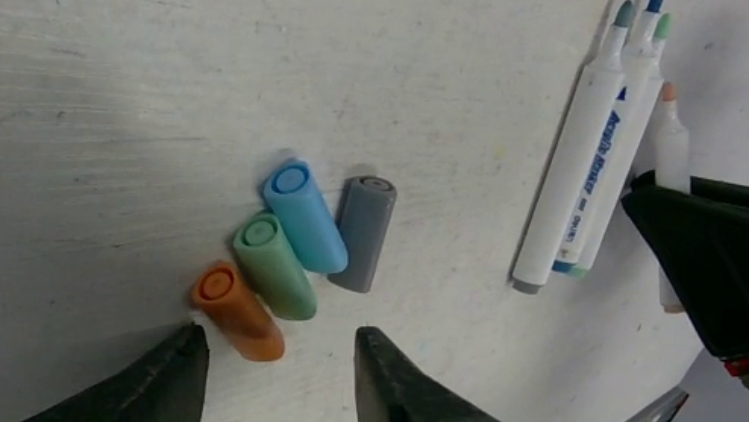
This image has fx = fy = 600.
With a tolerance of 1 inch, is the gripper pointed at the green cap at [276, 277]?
yes
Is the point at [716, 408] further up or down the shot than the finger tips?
down
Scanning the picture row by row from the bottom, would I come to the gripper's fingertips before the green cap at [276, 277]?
yes
